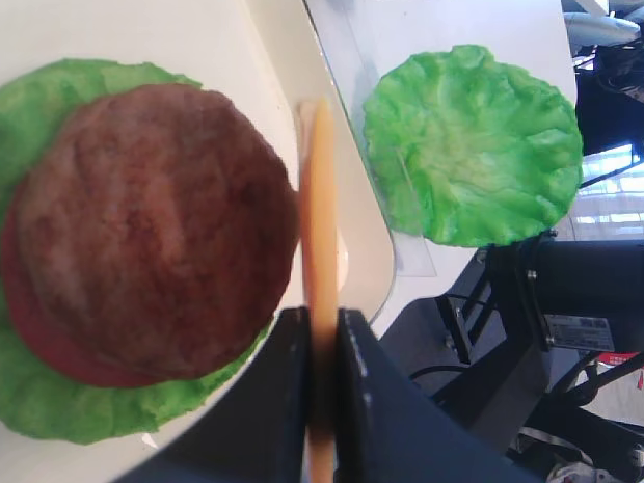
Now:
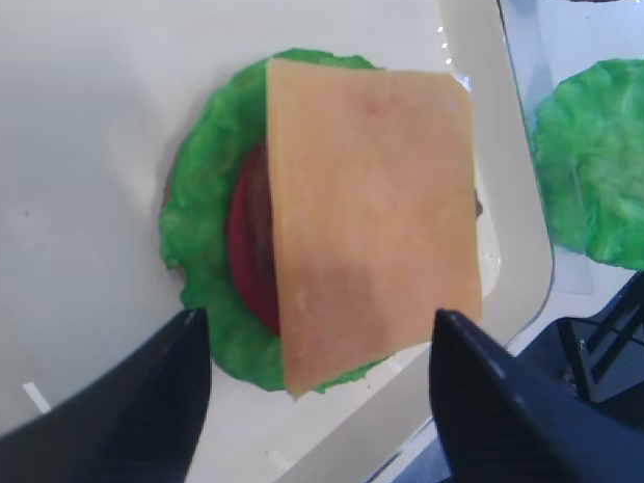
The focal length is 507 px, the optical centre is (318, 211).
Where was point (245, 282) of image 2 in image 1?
[30, 330]
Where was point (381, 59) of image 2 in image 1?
[192, 63]
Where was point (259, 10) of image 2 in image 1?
[29, 15]
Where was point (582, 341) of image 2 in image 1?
[457, 309]
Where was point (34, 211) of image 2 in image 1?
out of view
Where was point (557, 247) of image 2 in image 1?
[399, 236]
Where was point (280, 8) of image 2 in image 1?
[58, 12]
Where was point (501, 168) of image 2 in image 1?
[334, 166]
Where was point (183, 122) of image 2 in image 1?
out of view
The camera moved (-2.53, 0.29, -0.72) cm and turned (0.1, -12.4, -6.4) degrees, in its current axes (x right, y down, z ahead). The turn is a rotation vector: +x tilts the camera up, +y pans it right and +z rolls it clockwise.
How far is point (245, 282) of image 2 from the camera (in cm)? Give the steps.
Match in image 1: (30, 330)
Lens distortion: small
Without the rotation = (30, 330) rotated by (-0.1, 12.4, 6.4) degrees = (151, 296)
Disparity in x = 151 - 245 = -94 px
Pixels from centre = 151 - 318 = -167 px
Depth = (focal length * move right - pixels from centre * move ahead) / disparity = (507 * (-2.53) - (-167) * (-0.72)) / (-94) = (-1282.71 - 120.24) / (-94) = -1402.95 / (-94) = 14.9 cm
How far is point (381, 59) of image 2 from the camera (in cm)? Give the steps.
Match in image 1: (192, 63)
Lens distortion: small
Without the rotation = (192, 63) rotated by (-0.1, 12.4, 6.4) degrees = (321, 61)
Disparity in x = 321 - 381 = -60 px
Pixels from centre = 321 - 318 = 3 px
Depth = (focal length * move right - pixels from centre * move ahead) / disparity = (507 * (-2.53) - 3 * (-0.72)) / (-60) = (-1282.71 - (-2.16)) / (-60) = -1280.55 / (-60) = 21.3 cm
